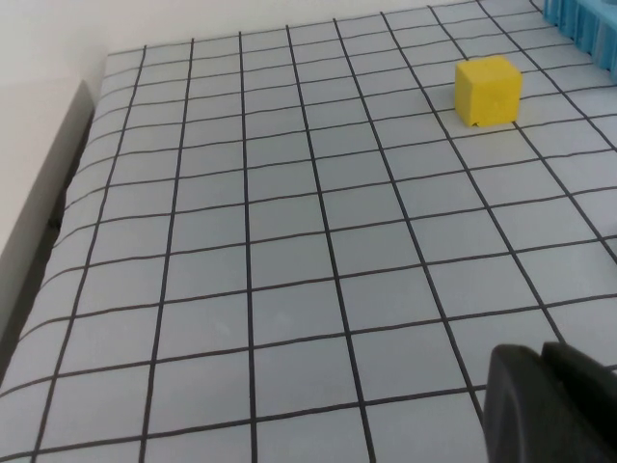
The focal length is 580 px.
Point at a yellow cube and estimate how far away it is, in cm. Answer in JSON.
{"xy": [489, 82], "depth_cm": 43.1}
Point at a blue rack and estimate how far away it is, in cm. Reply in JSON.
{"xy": [588, 21], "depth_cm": 51.6}
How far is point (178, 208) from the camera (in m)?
0.401
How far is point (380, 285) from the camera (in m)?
0.326
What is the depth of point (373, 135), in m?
0.455
